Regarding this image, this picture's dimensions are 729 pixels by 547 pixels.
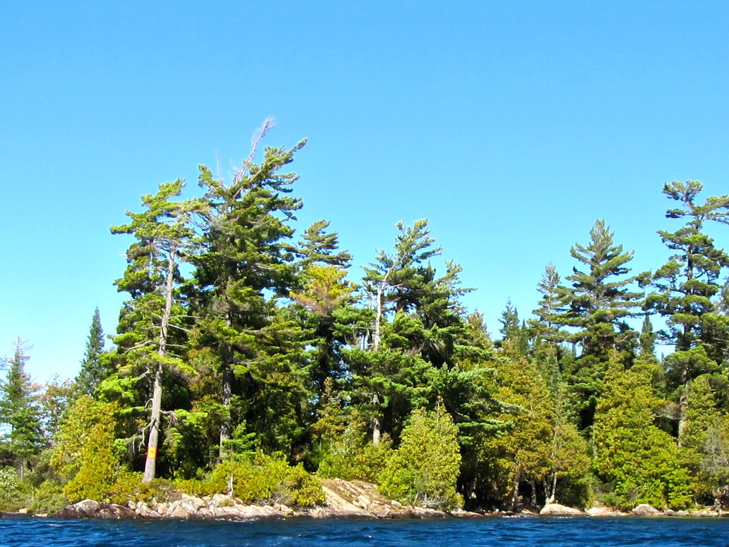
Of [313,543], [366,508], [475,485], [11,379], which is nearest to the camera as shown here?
[313,543]

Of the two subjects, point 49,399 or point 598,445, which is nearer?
point 598,445

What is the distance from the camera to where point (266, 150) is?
49.1m

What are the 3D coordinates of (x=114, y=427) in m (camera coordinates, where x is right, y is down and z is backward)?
(-11.24, 7.14, -42.82)

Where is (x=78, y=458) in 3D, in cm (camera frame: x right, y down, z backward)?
(-1276, 846, -4237)

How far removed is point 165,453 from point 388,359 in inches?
465

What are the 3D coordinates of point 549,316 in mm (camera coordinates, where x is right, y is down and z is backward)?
(12813, 3000, -62755)

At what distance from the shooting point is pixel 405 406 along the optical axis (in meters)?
48.3

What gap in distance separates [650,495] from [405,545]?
2680 centimetres

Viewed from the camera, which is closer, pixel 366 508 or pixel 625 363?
pixel 366 508

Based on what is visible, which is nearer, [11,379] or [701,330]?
[701,330]

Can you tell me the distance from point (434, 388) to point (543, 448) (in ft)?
23.2

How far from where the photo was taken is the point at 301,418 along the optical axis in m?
48.5

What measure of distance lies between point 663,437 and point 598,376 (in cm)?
916

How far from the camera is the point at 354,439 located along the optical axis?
1828 inches

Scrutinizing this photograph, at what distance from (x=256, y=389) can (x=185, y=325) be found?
444 cm

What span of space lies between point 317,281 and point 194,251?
7.55 meters

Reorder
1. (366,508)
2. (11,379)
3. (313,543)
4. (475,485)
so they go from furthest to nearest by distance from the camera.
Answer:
(11,379) > (475,485) > (366,508) > (313,543)

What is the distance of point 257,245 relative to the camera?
4688cm

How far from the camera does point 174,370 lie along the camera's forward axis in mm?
42140

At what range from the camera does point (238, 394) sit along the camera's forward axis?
1792 inches

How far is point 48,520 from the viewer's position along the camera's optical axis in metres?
38.4

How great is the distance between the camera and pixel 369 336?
165ft
